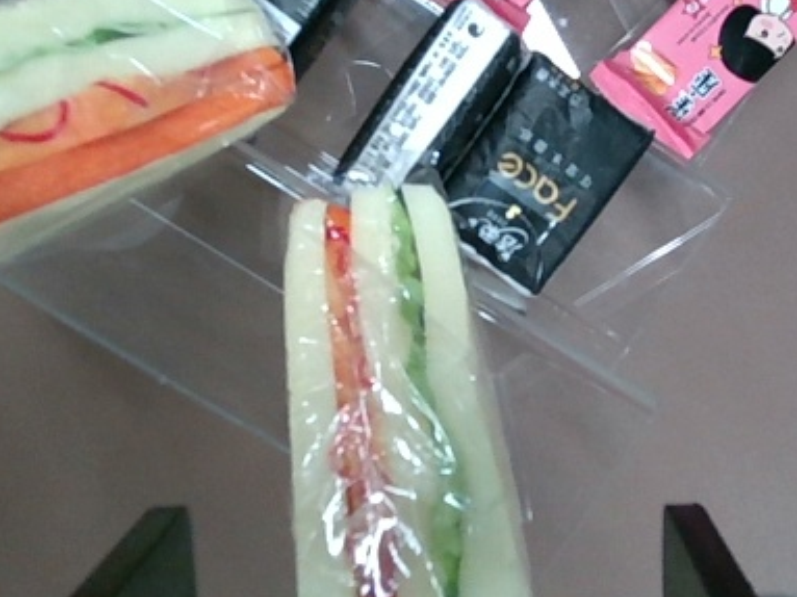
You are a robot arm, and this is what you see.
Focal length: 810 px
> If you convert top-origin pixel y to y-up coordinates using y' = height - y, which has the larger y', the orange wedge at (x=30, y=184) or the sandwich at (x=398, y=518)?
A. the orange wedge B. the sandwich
A.
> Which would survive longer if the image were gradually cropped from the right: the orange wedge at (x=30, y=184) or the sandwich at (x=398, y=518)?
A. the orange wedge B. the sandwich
A.
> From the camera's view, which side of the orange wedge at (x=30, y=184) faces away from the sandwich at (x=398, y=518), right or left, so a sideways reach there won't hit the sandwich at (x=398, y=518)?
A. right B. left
B.
